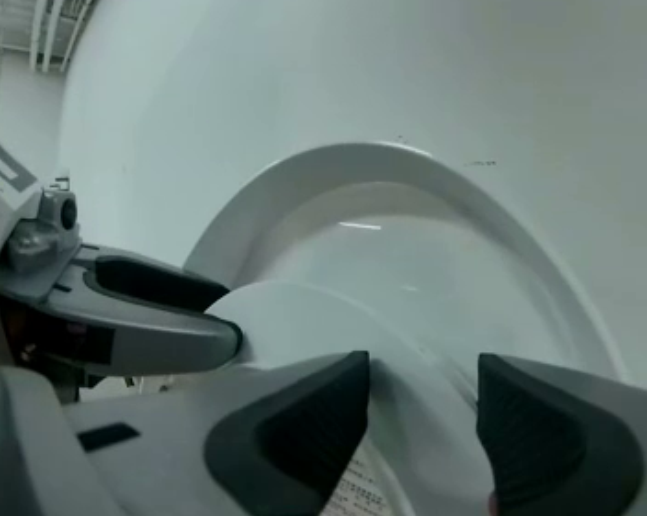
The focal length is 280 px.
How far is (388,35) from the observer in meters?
0.184

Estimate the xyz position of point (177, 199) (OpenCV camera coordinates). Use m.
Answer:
(-0.213, -0.077, 0.402)

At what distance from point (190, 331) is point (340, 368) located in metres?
0.075

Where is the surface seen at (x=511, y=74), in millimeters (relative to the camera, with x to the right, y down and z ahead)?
(117, -122, 129)

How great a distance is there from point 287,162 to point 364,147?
0.185ft

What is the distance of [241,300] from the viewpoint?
0.172 metres

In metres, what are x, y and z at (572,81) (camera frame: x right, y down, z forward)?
(0.148, -0.110, 0.104)

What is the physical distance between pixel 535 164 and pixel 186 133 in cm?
44.6

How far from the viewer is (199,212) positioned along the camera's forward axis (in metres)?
0.357

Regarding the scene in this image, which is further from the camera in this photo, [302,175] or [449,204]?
[302,175]

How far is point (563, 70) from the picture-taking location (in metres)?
0.106

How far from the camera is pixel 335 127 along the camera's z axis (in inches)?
8.67

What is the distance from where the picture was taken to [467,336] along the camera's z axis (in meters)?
0.134

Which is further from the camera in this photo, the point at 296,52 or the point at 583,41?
the point at 296,52

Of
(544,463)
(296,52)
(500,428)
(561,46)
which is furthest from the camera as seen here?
(296,52)

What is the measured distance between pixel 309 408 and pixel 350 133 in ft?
0.636

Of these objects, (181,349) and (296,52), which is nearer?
(181,349)

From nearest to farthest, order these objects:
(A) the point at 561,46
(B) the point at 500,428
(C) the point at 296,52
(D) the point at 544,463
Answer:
(D) the point at 544,463, (B) the point at 500,428, (A) the point at 561,46, (C) the point at 296,52

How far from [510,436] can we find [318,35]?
0.328m

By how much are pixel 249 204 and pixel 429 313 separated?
14.6cm

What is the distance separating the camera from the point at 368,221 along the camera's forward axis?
179 millimetres

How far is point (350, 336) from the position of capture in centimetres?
13.0

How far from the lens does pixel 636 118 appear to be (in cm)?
8.0
